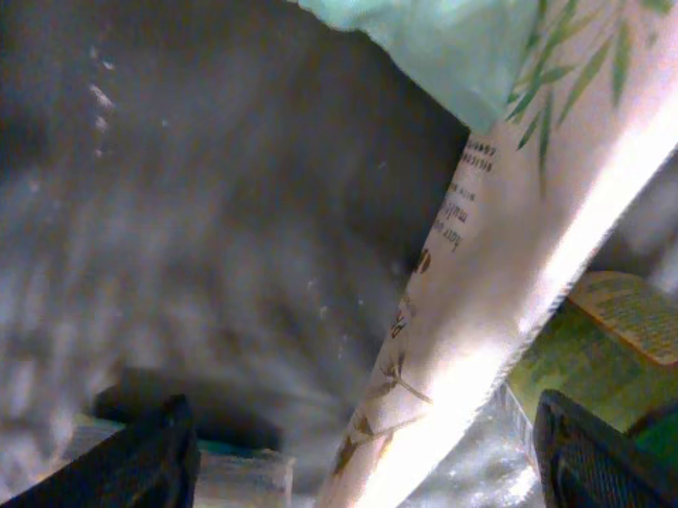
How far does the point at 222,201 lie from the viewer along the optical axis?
13.5 cm

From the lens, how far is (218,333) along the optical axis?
152 millimetres

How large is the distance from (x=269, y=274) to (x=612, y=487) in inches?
4.17

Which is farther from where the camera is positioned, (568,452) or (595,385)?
(595,385)

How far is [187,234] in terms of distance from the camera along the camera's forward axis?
138 mm

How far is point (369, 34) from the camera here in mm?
117

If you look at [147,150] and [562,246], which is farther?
[147,150]

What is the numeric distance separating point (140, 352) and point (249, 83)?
92 mm

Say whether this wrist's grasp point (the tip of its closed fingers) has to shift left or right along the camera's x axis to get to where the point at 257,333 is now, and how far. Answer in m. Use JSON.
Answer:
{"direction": "left", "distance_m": 0.032}

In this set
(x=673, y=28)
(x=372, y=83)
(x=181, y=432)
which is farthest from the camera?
(x=372, y=83)

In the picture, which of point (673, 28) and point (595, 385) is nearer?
point (673, 28)

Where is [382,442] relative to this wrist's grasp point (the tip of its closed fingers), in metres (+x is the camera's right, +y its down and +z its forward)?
(0.005, 0.010, 0.012)

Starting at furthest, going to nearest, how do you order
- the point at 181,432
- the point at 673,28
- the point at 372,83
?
the point at 372,83, the point at 181,432, the point at 673,28

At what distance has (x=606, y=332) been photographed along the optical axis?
0.120m

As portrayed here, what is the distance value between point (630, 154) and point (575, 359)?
65 mm

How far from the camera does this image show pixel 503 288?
0.305 ft

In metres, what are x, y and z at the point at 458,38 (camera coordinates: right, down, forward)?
(0.029, -0.053, 0.110)

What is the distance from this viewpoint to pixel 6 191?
127 mm

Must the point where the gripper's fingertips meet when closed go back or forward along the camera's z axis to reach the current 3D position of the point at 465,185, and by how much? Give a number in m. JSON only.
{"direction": "forward", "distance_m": 0.023}

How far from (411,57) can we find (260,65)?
0.039 m

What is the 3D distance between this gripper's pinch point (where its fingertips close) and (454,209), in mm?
58

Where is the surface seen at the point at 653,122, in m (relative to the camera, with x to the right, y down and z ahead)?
(0.054, -0.023, 0.075)

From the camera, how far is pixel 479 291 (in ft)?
0.321

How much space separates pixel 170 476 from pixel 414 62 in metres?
0.109

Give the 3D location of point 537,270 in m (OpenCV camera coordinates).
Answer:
(0.039, 0.003, 0.088)

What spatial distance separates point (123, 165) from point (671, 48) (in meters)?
0.128

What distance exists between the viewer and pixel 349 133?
0.423 feet
